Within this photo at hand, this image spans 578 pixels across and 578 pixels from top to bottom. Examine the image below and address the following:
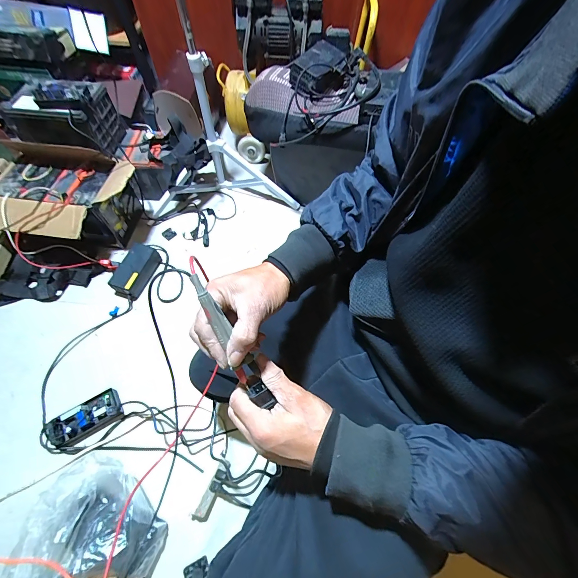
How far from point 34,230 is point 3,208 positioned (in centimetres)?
9.6

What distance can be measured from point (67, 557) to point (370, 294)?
75.2 centimetres

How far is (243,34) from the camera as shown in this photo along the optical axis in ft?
2.908

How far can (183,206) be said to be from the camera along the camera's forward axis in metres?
1.092

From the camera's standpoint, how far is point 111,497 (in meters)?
0.614

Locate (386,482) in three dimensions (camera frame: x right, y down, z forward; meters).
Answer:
(0.088, 0.175, 0.260)

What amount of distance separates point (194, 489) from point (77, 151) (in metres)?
0.957

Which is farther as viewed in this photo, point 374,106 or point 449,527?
point 374,106

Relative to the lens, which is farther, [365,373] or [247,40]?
[247,40]

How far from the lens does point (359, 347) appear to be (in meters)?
0.395

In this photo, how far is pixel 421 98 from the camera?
9.03 inches

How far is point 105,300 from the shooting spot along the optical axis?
89.4 centimetres

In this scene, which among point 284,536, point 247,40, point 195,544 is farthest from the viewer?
point 247,40

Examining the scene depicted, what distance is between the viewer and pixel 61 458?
0.697m

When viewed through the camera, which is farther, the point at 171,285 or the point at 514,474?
the point at 171,285

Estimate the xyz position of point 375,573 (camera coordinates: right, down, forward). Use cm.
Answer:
(9.1, 30.0, 30.3)

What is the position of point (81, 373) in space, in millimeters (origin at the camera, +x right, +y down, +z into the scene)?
(-575, 234, 795)

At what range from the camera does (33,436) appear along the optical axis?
2.374 ft

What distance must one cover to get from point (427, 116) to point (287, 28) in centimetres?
95.2

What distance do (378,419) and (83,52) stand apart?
1325mm

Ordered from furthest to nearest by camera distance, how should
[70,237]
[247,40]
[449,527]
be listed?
[247,40] → [70,237] → [449,527]

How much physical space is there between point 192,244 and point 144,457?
652mm

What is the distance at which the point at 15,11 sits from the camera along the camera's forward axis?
861 millimetres
